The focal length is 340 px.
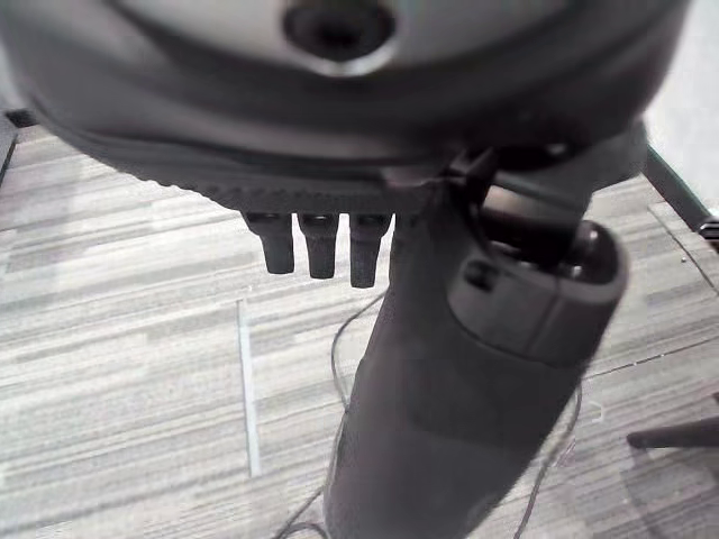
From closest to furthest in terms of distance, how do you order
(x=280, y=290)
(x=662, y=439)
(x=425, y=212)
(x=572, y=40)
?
(x=572, y=40) → (x=425, y=212) → (x=662, y=439) → (x=280, y=290)

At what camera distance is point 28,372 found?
648 millimetres

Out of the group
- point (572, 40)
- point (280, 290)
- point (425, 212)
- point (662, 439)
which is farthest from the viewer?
point (280, 290)

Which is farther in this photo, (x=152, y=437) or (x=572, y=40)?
(x=152, y=437)

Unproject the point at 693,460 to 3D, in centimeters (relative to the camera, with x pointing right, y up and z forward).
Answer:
(58.7, -31.8, 58.5)

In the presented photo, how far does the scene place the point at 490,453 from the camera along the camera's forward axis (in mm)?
79

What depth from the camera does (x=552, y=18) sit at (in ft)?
0.125

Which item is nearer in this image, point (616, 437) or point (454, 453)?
point (454, 453)

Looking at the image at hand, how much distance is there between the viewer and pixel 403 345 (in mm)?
78

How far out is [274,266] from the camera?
13.5cm

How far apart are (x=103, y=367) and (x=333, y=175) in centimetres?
78.8

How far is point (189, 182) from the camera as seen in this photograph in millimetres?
68

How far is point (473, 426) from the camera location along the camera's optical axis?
0.074 m

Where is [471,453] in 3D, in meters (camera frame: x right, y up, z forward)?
(0.026, -0.040, 0.079)

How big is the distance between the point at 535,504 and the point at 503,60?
70.2 centimetres

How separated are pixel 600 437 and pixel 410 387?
2.359 feet

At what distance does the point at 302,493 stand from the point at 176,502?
0.657 feet

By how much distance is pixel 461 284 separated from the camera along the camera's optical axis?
62 millimetres

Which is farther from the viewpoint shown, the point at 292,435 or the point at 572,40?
the point at 292,435

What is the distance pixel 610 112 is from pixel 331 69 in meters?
0.039

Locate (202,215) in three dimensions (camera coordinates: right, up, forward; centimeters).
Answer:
(-39.0, 16.2, 84.1)

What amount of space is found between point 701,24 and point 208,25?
114.0 cm

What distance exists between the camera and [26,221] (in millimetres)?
830
